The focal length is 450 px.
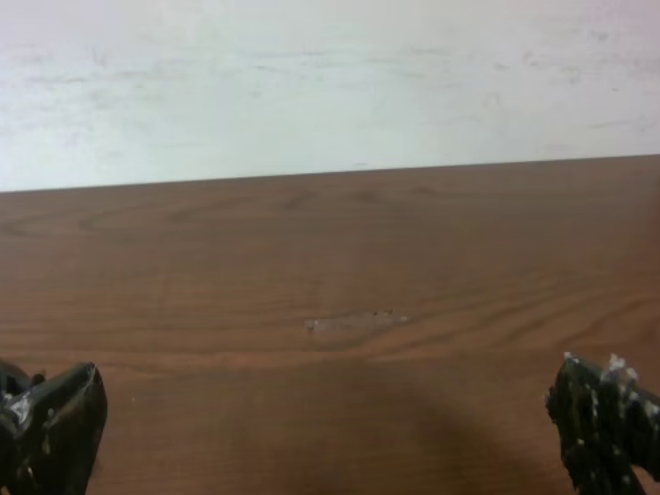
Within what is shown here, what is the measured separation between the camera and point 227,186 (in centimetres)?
58.5

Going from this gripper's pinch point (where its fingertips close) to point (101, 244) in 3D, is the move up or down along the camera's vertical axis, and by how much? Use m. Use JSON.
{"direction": "up", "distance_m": 0.038}

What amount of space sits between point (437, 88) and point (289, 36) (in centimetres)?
19.7

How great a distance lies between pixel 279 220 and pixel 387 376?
0.244 m

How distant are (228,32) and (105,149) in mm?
220

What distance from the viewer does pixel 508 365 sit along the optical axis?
0.319 meters

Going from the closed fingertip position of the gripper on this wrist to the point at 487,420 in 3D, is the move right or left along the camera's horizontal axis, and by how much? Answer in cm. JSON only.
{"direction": "right", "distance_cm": 10.1}

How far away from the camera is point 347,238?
468 mm

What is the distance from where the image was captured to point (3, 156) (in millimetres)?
561

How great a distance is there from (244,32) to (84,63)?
0.193 m

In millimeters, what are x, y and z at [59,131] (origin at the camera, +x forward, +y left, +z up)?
(551, 342, 147)

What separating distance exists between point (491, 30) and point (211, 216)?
1.323 ft

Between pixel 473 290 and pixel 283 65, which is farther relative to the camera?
pixel 283 65

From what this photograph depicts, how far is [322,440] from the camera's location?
0.891 feet

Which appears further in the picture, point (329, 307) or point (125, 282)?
point (125, 282)

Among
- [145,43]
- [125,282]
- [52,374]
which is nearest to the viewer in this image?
[52,374]

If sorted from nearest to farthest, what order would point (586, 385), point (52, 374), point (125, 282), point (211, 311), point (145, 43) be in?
point (586, 385), point (52, 374), point (211, 311), point (125, 282), point (145, 43)

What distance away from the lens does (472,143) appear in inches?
24.11

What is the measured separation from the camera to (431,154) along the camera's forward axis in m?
0.615

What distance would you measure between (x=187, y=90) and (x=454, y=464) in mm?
492

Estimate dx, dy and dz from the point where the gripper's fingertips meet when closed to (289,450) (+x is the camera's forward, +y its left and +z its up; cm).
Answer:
(17.2, 2.2, -8.7)

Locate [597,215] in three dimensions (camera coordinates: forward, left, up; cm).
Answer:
(50.0, -29.7, 3.6)

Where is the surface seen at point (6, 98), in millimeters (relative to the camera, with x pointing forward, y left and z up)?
(526, 393, 181)

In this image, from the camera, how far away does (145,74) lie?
1.732 ft

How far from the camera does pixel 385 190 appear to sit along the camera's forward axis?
563mm

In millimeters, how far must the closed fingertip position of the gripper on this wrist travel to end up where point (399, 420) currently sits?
208
